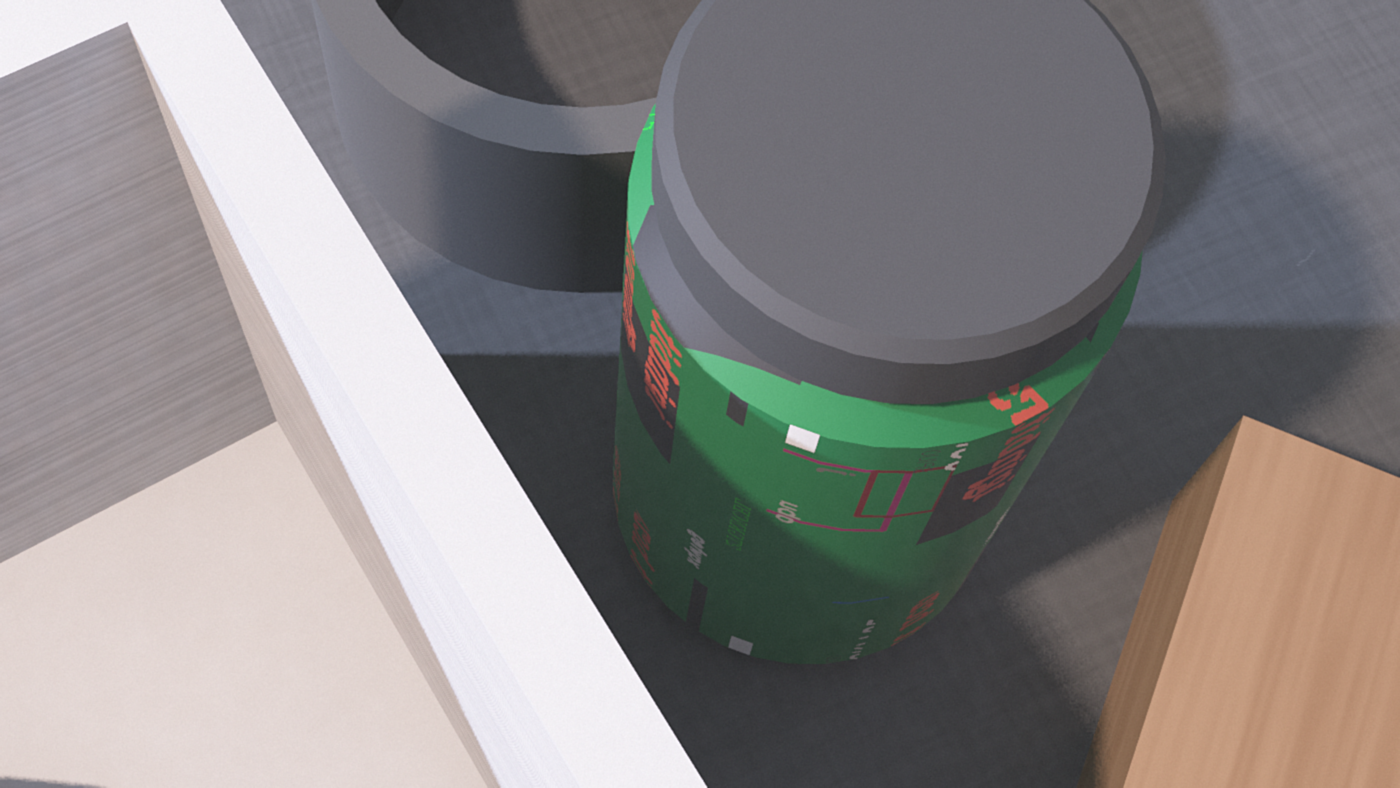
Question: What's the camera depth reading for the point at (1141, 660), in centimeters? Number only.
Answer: 29.2

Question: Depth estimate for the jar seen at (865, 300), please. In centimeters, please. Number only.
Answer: 20.2

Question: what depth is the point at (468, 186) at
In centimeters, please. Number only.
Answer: 30.7

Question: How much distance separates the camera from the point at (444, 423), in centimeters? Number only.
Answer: 19.3

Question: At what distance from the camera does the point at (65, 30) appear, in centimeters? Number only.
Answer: 21.0

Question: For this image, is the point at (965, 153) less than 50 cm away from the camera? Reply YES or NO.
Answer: YES

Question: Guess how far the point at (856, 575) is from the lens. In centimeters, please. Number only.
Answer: 26.1

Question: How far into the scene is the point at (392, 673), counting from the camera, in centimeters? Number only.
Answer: 30.1

